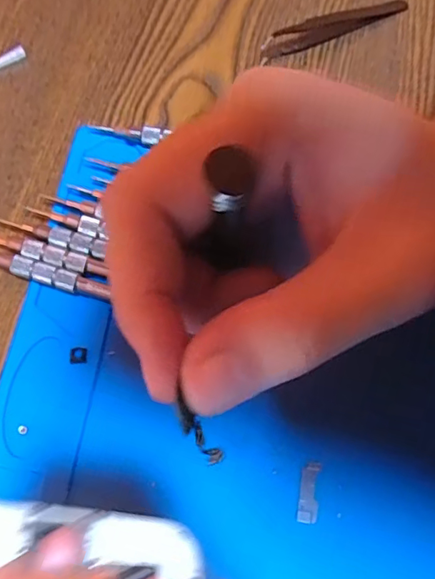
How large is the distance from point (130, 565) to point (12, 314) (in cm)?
17.1

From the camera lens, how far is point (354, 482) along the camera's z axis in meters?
0.208

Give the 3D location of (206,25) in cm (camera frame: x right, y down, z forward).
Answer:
(-0.8, -16.4, 36.2)

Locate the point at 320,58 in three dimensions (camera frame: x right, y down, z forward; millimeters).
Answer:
(64, -141, 356)

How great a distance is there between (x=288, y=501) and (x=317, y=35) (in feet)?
0.935

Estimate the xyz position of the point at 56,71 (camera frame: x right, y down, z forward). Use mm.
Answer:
(-98, -128, 336)

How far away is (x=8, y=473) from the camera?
0.672ft

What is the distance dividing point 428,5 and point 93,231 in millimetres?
281

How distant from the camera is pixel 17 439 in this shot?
0.214m

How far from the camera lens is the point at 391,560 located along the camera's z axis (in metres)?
0.199

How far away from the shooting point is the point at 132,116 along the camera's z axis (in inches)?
12.54

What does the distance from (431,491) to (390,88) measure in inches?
9.68

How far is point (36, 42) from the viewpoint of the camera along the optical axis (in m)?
0.349

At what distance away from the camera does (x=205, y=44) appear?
352mm

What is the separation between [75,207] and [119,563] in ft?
0.662

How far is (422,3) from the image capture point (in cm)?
38.2

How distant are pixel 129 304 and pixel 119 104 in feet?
0.772

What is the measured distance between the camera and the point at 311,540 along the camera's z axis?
0.198 m
